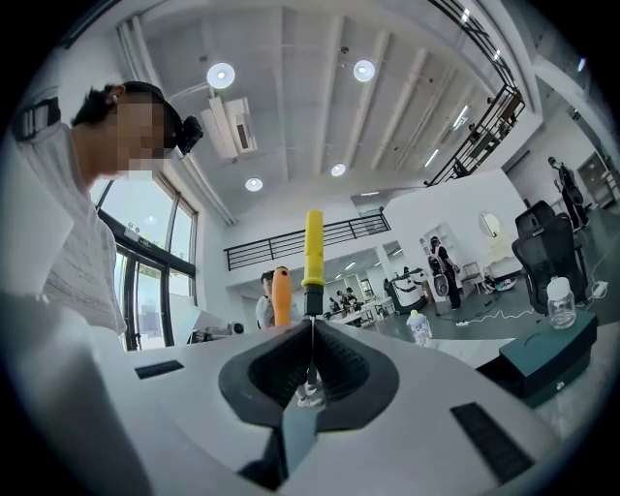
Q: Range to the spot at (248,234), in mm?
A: The camera is 4922 mm from the spot at (248,234).
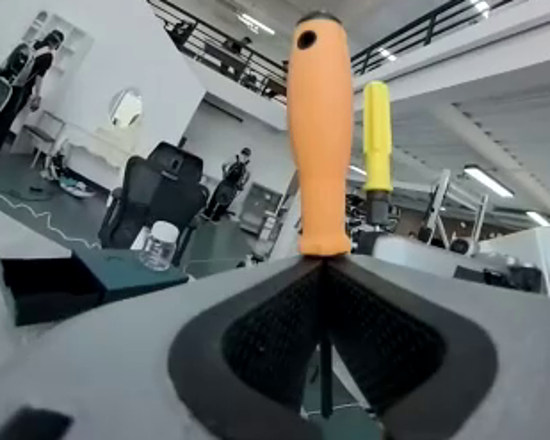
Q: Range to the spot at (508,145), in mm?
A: The camera is 2500 mm from the spot at (508,145).
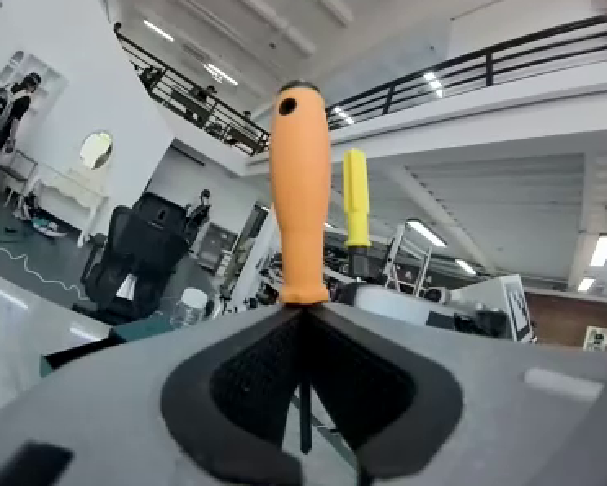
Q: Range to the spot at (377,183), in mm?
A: The camera is 3693 mm from the spot at (377,183).
